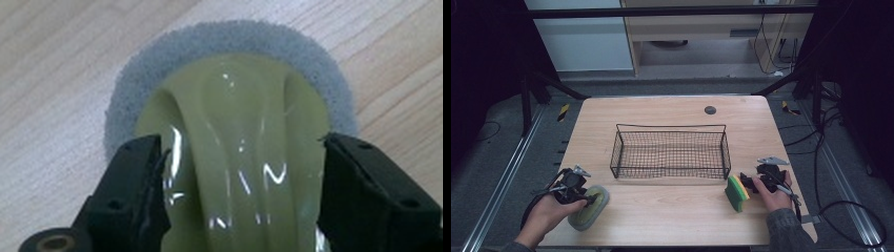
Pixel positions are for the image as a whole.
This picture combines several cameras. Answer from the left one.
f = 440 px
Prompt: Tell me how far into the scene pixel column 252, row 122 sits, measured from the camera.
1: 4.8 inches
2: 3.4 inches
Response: 1

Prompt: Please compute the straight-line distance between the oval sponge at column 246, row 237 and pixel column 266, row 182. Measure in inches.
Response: 0.6 inches

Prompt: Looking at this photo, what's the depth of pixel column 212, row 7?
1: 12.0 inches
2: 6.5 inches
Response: 2

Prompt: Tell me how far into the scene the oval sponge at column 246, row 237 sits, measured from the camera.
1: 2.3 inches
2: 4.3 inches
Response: 2

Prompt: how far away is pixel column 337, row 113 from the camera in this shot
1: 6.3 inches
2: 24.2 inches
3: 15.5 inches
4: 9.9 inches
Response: 1

